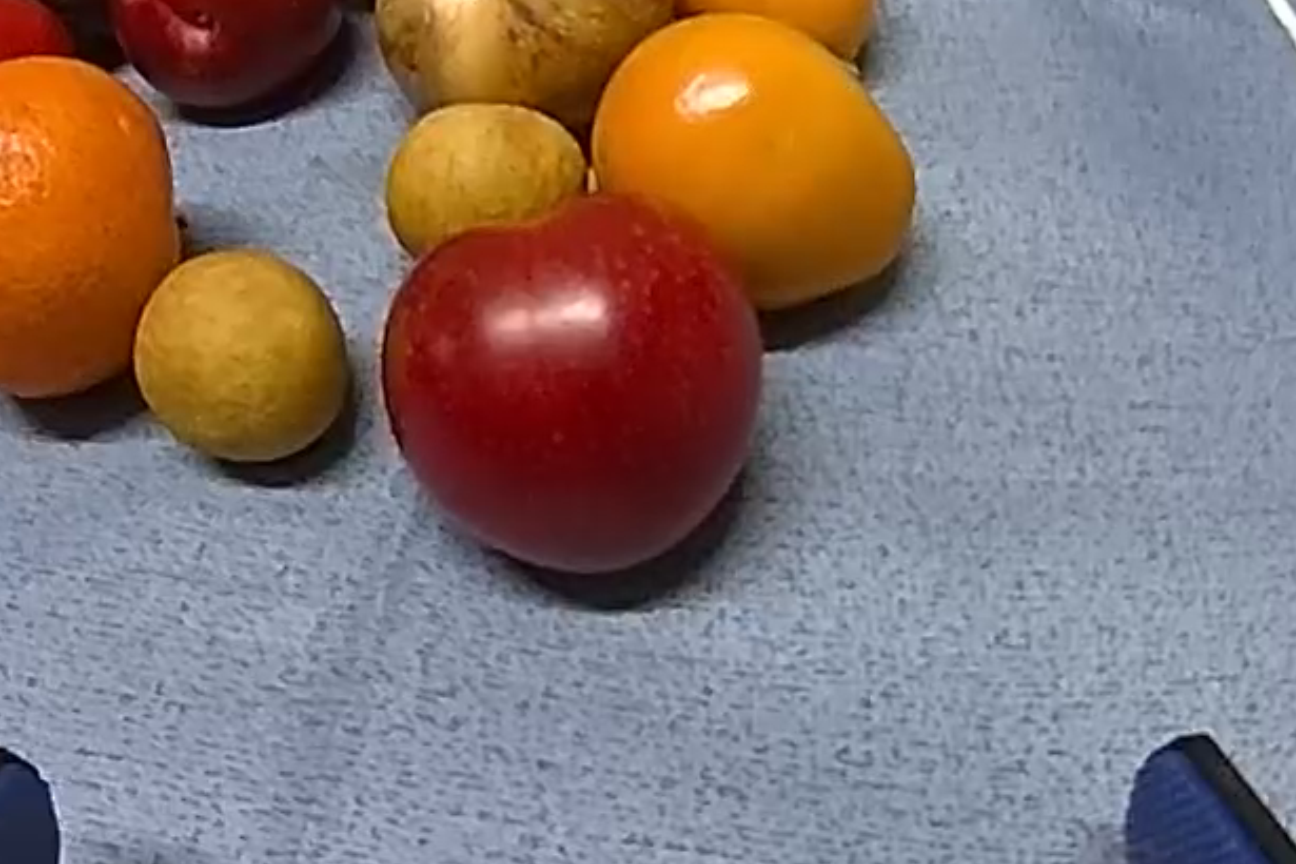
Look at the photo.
If the robot must leave behind whichever item appears nearer the top of the photo, which of the orange-yellow fruit @ (751, 154) or the red apple does it take? the red apple
Sweeping upward from the bottom border of the picture, would the red apple be reached after the orange-yellow fruit @ (751, 154)? no
